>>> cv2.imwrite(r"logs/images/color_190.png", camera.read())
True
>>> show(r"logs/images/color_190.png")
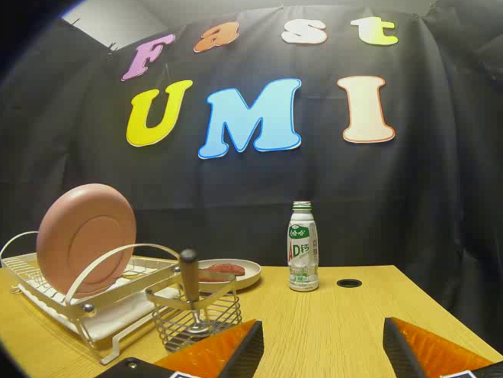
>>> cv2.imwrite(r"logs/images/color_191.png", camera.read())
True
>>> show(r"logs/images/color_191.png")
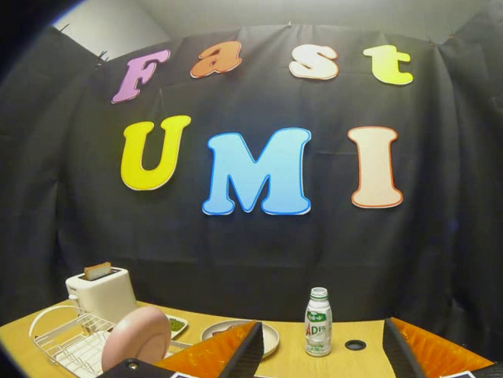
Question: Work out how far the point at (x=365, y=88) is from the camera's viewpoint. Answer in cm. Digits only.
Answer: 75.0

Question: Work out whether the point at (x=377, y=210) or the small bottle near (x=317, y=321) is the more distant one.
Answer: point at (x=377, y=210)

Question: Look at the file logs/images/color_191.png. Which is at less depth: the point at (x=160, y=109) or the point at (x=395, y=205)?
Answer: point at (x=395, y=205)

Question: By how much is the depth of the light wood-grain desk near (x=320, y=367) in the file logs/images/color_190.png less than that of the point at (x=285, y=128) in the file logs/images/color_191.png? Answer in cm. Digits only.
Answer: 59.5

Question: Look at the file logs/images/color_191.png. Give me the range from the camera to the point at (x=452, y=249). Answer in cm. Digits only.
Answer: 58.6

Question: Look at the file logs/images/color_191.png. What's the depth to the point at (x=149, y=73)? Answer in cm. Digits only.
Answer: 97.3

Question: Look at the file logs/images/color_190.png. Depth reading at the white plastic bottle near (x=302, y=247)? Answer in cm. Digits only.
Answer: 44.1

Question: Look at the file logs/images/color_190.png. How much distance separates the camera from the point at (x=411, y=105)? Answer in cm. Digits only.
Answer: 65.0

